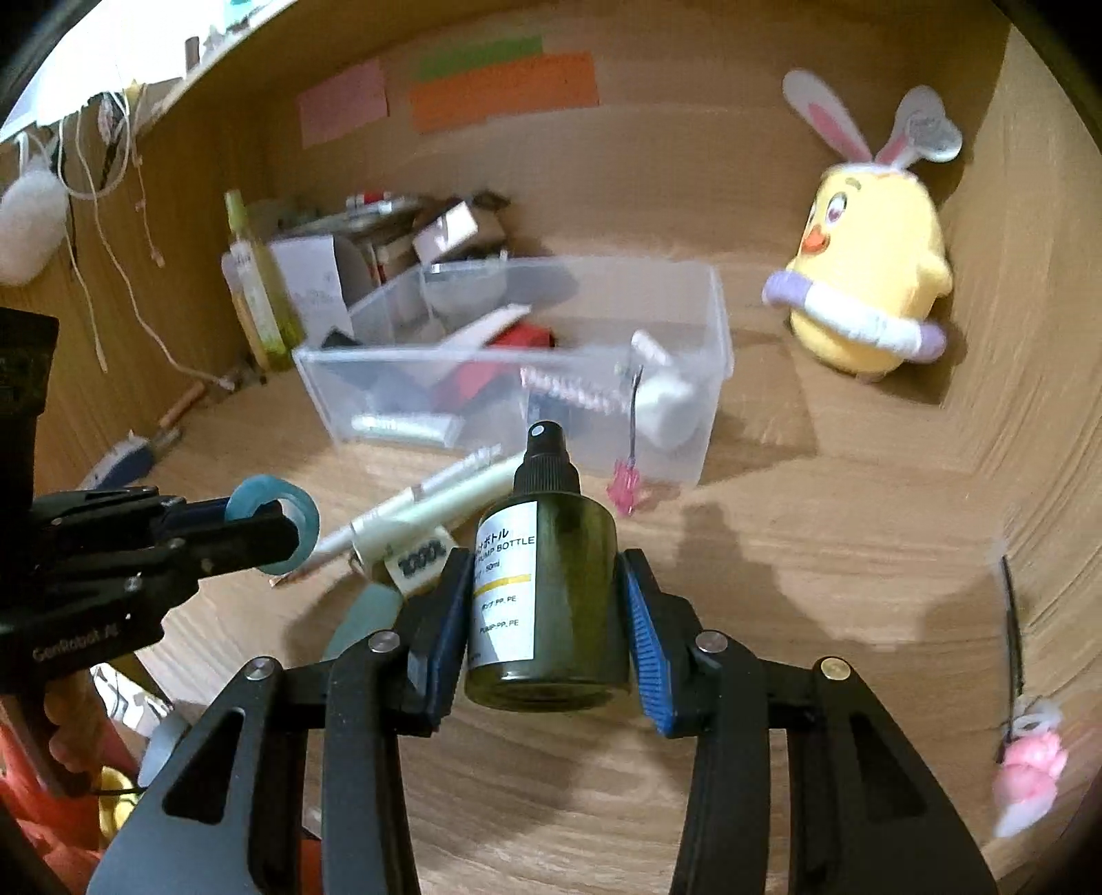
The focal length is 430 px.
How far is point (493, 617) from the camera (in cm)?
9.1
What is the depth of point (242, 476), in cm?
27.8
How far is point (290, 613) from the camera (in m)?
0.183
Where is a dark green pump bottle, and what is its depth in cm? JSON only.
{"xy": [549, 641], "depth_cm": 8.3}
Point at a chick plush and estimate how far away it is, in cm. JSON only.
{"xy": [866, 275], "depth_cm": 20.7}
